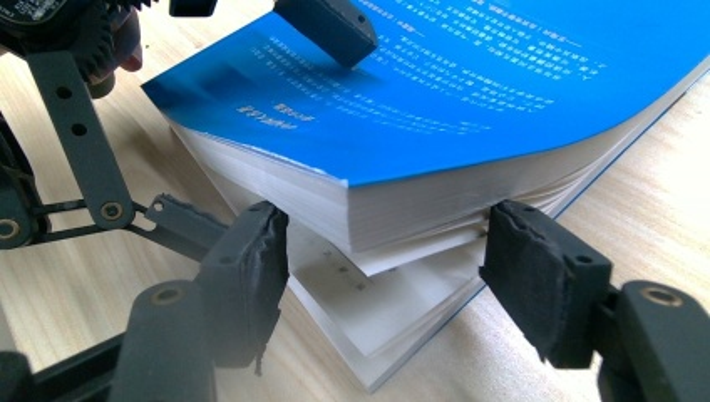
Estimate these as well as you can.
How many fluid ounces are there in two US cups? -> 16 US fluid ounces
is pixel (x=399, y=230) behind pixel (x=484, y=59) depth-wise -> No.
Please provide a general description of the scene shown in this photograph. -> A thick paperback with a blue cover bearing pale printed text lies on a light wood-grain surface, with its pages partly spread apart. Black mechanical gripper fingers are positioned around the corner of its pages, and further dark mechanical parts are visible at the upper left.
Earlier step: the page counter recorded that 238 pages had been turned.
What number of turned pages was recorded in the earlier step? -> 238 pages
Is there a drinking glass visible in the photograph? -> No, there is no drinking glass visible in the photograph.
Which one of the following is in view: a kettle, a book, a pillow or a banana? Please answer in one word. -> Book
